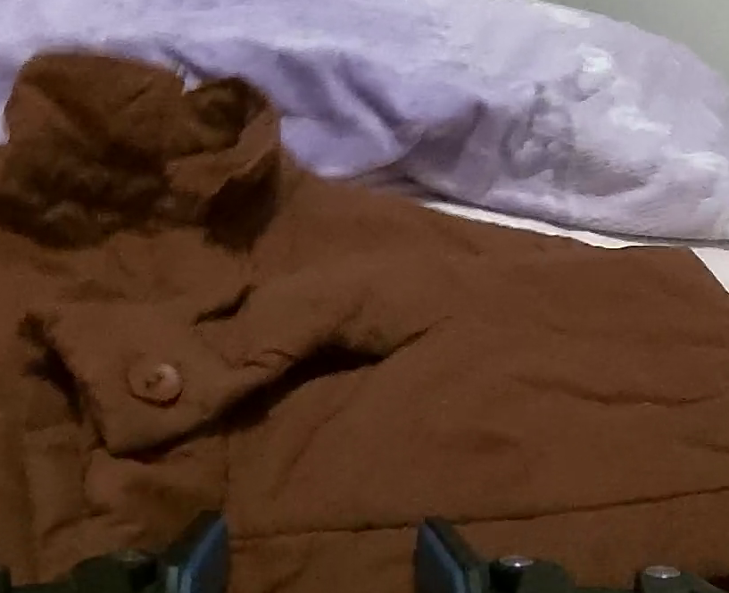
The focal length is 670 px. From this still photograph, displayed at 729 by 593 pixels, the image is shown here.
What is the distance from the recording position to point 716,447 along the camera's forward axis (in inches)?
9.66

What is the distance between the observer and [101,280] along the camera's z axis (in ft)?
0.838

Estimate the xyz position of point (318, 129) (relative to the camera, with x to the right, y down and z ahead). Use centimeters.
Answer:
(-2.9, -10.8, 42.0)

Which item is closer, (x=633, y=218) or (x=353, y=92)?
(x=353, y=92)

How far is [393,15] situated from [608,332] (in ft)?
1.368

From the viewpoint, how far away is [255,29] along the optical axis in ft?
1.476

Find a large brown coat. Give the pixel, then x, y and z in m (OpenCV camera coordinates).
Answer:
(399, 357), at (0.012, 0.021, 0.230)

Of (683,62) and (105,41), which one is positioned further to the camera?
(683,62)

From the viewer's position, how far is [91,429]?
17.4 cm

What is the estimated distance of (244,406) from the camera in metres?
0.195

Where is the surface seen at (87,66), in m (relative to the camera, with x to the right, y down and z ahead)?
(-0.122, -0.106, 0.268)

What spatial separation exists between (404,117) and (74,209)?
9.28 inches

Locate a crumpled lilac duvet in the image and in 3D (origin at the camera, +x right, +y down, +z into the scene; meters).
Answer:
[219, 26], at (-0.103, -0.201, 0.453)

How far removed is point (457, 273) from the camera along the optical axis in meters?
0.309

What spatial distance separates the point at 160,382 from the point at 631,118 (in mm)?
619

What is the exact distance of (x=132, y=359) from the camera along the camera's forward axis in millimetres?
183

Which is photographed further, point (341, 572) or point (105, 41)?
point (105, 41)

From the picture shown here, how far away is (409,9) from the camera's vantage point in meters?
0.621

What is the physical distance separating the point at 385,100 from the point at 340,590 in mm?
348
